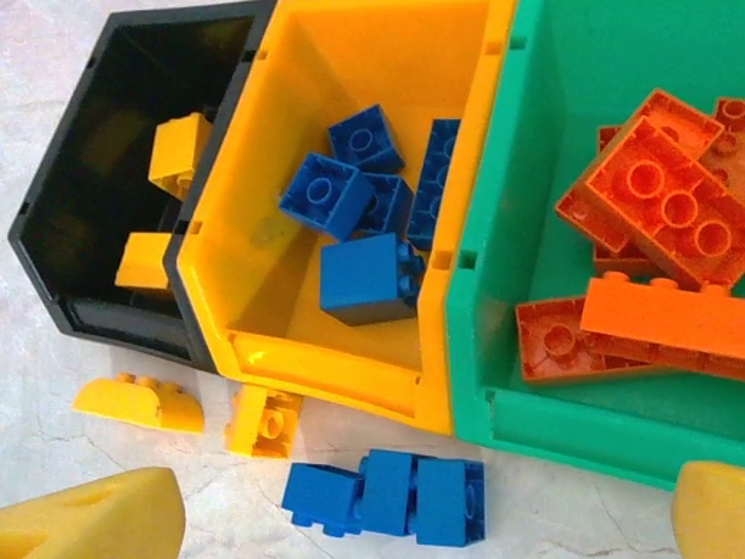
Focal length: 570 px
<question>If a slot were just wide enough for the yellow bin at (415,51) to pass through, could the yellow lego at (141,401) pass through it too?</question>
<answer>yes</answer>
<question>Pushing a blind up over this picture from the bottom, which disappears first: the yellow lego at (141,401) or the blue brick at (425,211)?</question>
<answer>the yellow lego</answer>
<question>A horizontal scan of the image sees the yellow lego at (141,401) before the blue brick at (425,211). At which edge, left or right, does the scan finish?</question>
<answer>right</answer>
